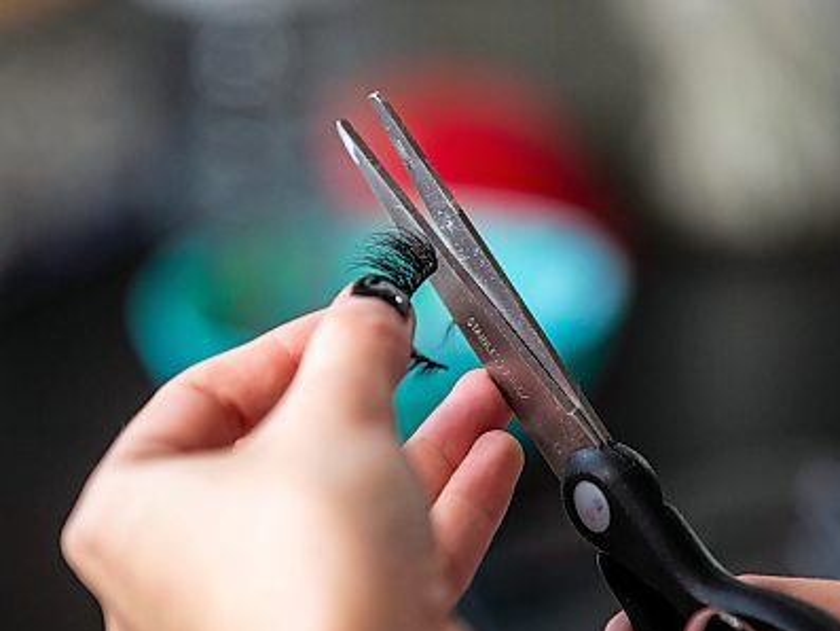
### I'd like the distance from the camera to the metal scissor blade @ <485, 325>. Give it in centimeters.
It's about 59.0 cm away.

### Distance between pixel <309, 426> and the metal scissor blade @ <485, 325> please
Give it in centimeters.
I'd say 10.4 cm.

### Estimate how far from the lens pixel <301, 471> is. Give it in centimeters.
48.4 cm, roughly.

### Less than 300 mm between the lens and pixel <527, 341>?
No

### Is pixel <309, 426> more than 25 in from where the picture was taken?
No

